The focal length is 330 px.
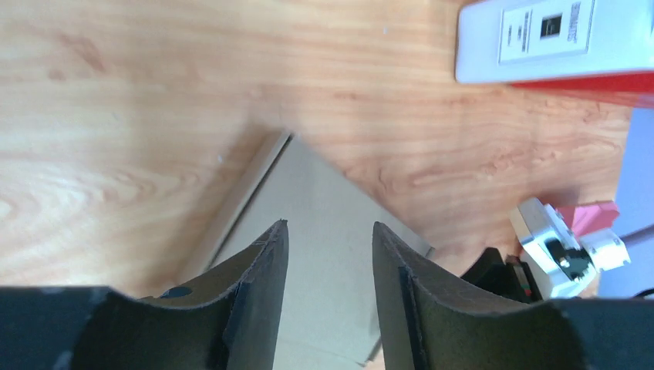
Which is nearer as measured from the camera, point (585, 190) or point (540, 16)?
point (540, 16)

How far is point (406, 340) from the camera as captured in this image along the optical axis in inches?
3.10

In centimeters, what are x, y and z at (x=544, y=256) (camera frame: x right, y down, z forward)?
(13.9, 4.5, 21.8)

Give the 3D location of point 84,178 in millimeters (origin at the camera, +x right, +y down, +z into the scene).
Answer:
(-153, -6, 202)

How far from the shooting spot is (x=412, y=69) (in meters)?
0.320

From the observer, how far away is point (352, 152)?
0.993 ft

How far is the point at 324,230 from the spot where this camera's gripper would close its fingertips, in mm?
105

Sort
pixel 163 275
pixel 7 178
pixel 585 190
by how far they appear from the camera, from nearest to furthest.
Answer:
pixel 7 178, pixel 163 275, pixel 585 190

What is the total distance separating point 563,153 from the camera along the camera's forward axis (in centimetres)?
50.5

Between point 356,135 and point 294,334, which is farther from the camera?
point 356,135

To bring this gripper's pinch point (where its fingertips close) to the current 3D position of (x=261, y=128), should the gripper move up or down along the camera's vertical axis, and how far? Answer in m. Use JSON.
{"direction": "up", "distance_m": 0.063}

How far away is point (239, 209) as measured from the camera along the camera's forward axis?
0.222 meters

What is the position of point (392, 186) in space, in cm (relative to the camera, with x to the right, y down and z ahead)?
(5.9, -0.1, 33.5)

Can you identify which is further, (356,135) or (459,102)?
(459,102)

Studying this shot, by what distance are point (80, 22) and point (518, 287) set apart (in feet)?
1.110

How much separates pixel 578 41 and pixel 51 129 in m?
0.361

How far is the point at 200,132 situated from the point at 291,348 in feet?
0.564

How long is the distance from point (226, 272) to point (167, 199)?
0.167m

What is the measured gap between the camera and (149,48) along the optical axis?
20.7 cm

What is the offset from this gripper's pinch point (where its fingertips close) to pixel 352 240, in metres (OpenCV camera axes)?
(0.017, 0.024, 0.119)

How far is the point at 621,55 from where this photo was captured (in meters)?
0.230

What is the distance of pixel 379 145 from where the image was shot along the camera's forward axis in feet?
1.039

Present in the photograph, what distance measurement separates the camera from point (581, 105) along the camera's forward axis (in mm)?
505

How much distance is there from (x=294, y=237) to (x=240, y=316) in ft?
0.564

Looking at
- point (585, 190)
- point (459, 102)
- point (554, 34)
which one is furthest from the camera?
point (585, 190)

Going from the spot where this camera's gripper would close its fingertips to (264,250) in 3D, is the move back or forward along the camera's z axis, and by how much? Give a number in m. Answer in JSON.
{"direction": "back", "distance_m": 0.045}

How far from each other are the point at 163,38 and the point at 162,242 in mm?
136
